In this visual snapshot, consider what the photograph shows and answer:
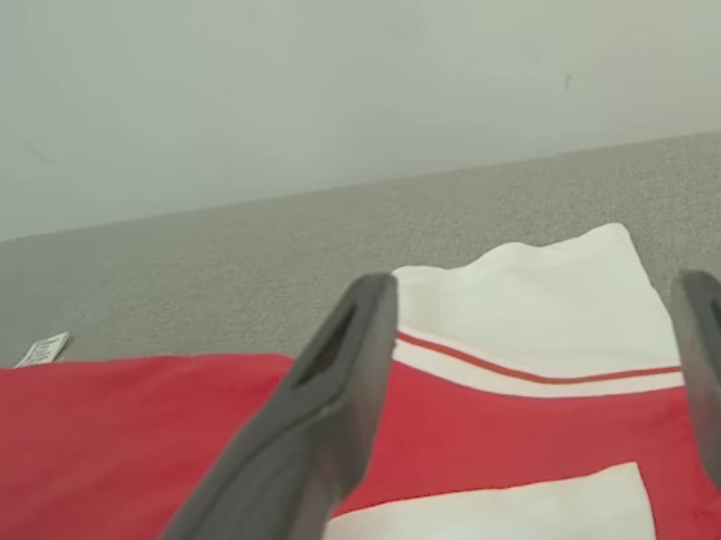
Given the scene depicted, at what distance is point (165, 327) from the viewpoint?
0.420 m

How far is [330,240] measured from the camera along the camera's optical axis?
0.441 meters

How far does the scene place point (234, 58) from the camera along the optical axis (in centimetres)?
67.5

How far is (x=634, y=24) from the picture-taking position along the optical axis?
0.531 meters

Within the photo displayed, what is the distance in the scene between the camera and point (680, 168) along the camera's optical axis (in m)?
0.384

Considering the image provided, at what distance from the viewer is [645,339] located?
10.59 inches

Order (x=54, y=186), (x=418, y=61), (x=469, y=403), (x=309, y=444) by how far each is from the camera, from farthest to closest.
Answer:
(x=54, y=186) > (x=418, y=61) > (x=469, y=403) > (x=309, y=444)

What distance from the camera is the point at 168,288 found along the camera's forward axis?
1.508 ft

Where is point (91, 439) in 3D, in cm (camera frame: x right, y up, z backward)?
(-11.4, -7.4, -35.4)

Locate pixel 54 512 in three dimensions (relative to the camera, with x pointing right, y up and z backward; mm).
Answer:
(-118, -96, -326)

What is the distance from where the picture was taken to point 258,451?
82 millimetres

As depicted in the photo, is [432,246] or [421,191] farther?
[421,191]

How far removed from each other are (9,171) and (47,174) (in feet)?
0.149

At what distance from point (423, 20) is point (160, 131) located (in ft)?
0.985

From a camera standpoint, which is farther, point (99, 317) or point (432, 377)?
point (99, 317)

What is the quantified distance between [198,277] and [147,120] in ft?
1.126

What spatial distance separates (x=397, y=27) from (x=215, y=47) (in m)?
0.173

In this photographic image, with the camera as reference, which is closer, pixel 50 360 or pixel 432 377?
pixel 432 377

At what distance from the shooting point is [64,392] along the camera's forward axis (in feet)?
1.284

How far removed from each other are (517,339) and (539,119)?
0.365 meters

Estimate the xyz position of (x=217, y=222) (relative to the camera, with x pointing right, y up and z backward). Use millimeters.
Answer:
(-95, 35, -530)

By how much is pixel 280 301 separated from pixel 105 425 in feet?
0.318

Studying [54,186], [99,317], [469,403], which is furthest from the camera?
[54,186]
